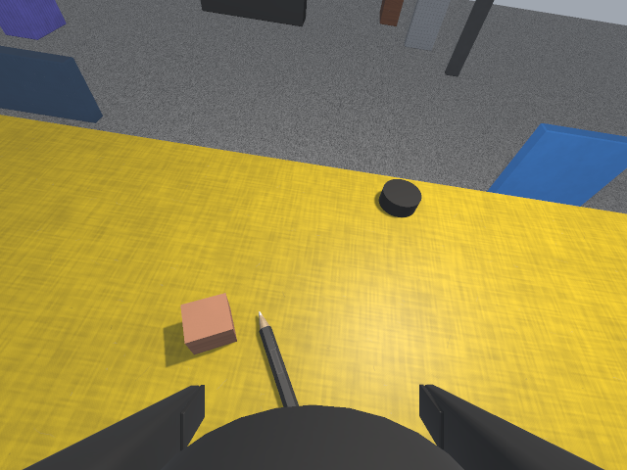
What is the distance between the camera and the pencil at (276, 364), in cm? Around 21.3 cm.
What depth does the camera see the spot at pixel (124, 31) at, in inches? I'd say 83.3 in.
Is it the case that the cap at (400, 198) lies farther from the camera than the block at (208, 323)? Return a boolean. True
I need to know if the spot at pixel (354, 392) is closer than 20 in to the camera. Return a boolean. True
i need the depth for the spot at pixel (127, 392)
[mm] Roughly 202 mm from the viewpoint.
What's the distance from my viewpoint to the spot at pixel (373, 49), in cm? The spot at pixel (373, 49) sits about 235.8 cm away.
